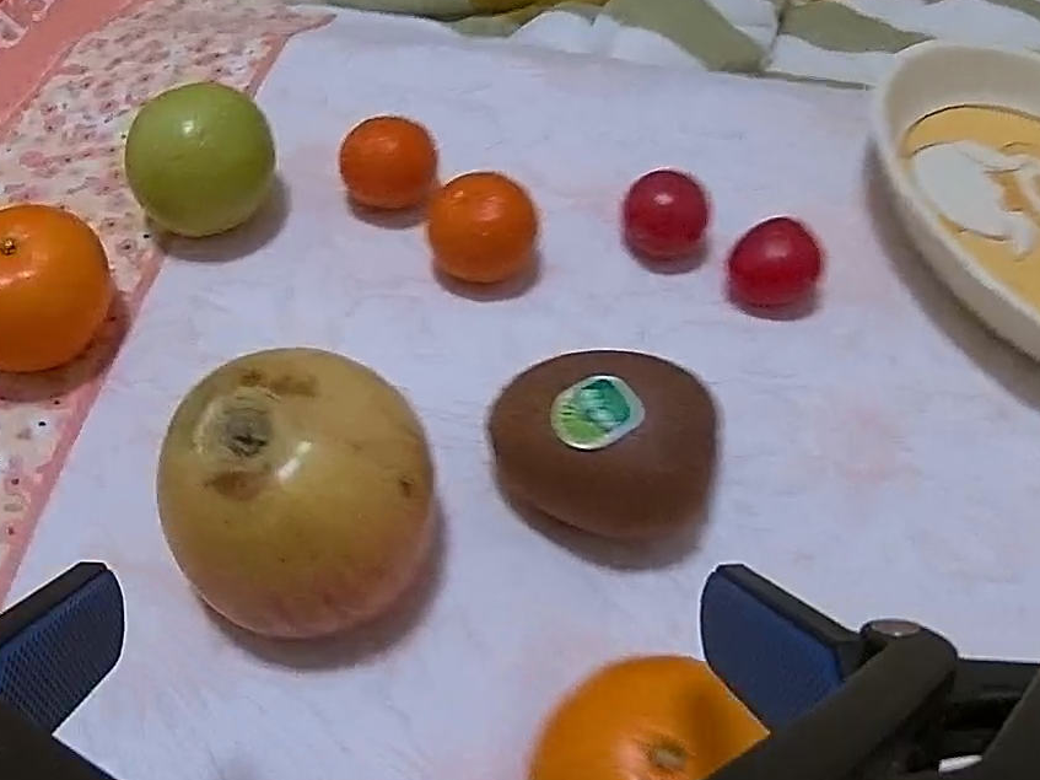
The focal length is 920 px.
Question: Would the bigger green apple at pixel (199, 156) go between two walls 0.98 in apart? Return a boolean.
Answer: False

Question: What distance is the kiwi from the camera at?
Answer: 8.8 in.

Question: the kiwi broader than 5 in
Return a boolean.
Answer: False

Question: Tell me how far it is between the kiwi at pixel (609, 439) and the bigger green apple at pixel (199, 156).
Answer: 6.5 in.

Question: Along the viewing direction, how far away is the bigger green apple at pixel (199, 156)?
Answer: 11.8 in.

